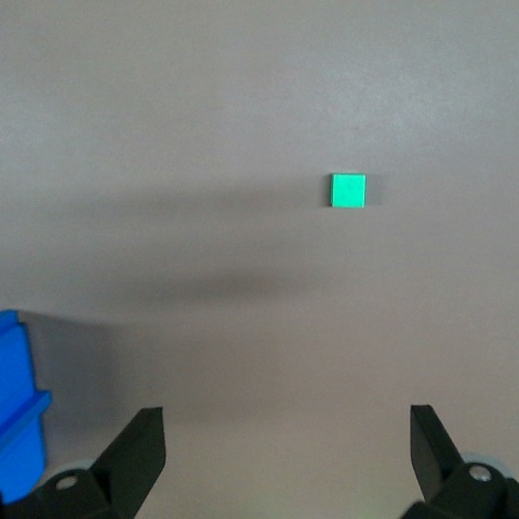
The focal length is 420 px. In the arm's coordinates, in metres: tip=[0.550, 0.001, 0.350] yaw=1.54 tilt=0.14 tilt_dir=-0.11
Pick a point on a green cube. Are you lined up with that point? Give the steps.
Green cube: pixel (347, 184)
Where the gripper would land: (306, 237)
Gap right in the image ≈ 0.047 m
Gap up in the image ≈ 0.063 m
Image right, in the arm's axes = (cos(yaw), sin(yaw)) = (cos(1.54), sin(1.54)) = (0.031, 1.000)
Image up, in the arm's axes = (-sin(yaw), cos(yaw)) = (-1.000, 0.031)
Move = gap right × image right + gap up × image up = 0.047 × (0.031, 1.000) + 0.063 × (-1.000, 0.031) = (-0.062, 0.049) m
New position = tip + move = (0.550, 0.001) + (-0.062, 0.049) = (0.488, 0.050) m
Distance to move = √((-0.062)² + 0.049²) = 0.079 m
Lined up (within 0.02 m)? 0.079 ≥ 0.02, so no
